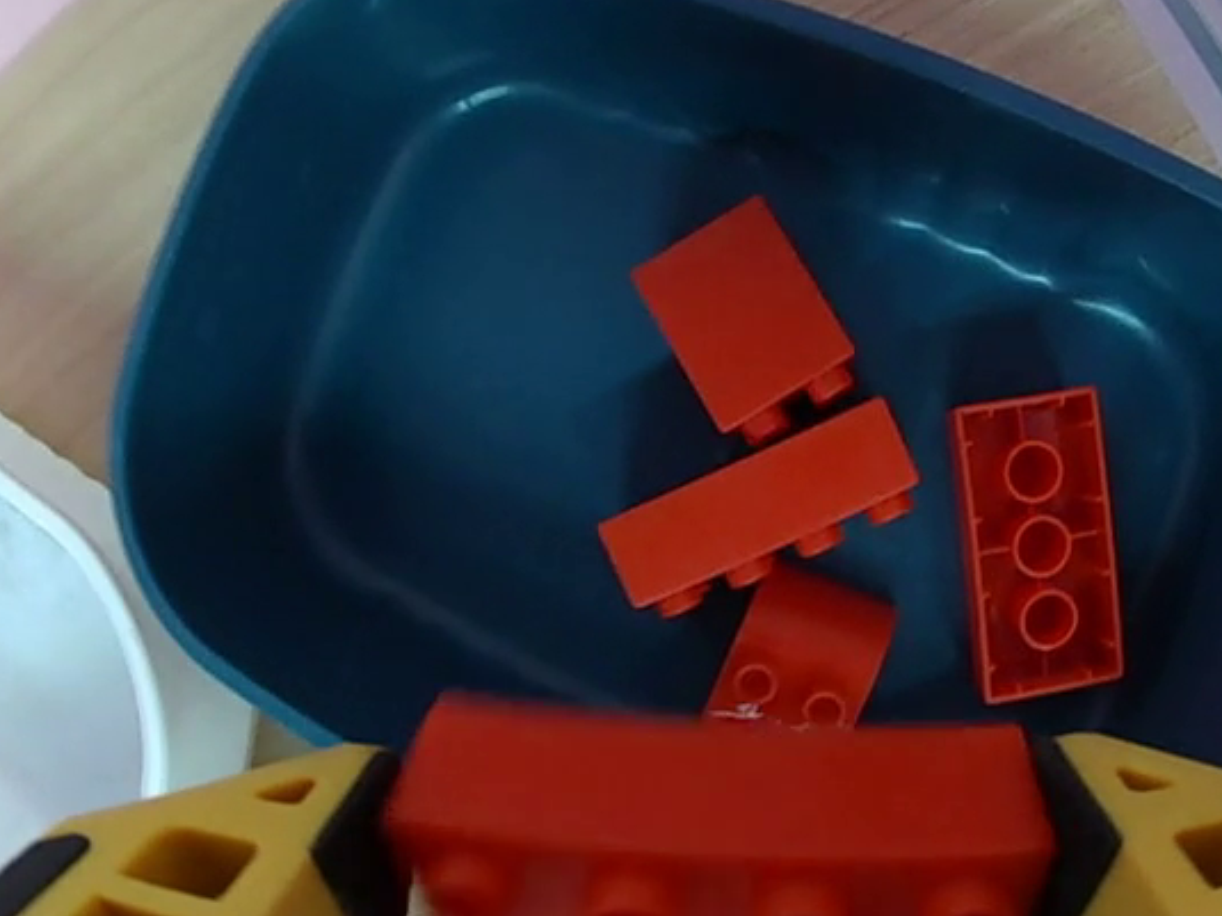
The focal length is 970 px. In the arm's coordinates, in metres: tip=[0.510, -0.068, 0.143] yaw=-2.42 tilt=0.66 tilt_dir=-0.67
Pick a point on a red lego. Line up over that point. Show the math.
Red lego: at (718, 830)
Where the gripper would land: (722, 805)
Gap right in the image ≈ 0.000 m
Gap up in the image ≈ 0.004 m
Image right, in the arm's axes = (cos(yaw), sin(yaw)) = (cos(-2.42), sin(-2.42)) = (-0.751, -0.661)
Image up, in the arm's axes = (-sin(yaw), cos(yaw)) = (0.661, -0.751)
Move = gap right × image right + gap up × image up = 0.000 × (-0.751, -0.661) + 0.004 × (0.661, -0.751) = (0.003, -0.003) m
New position = tip + move = (0.510, -0.068) + (0.003, -0.003) = (0.513, -0.071) m
Length of the move = √(0.003² + (-0.003)²) = 0.004 m
Lined up before moving (within 0.02 m)? 0.004 < 0.02, so yes
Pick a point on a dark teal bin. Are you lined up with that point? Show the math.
Dark teal bin: at (193, 359)
Where the gripper would land: (722, 805)
Gap right in the image ≈ -0.129 m
Gap up in the image ≈ 0.059 m
Image right, in the arm's axes = (cos(yaw), sin(yaw)) = (cos(-2.42), sin(-2.42)) = (-0.751, -0.661)
Image up, in the arm's axes = (-sin(yaw), cos(yaw)) = (0.661, -0.751)
Move = gap right × image right + gap up × image up = -0.129 × (-0.751, -0.661) + 0.059 × (0.661, -0.751) = (0.136, 0.041) m
New position = tip + move = (0.510, -0.068) + (0.136, 0.041) = (0.646, -0.027) m
Length of the move = √(0.136² + 0.041²) = 0.142 m
Lined up (within 0.02 m)? 0.142 ≥ 0.02, so no
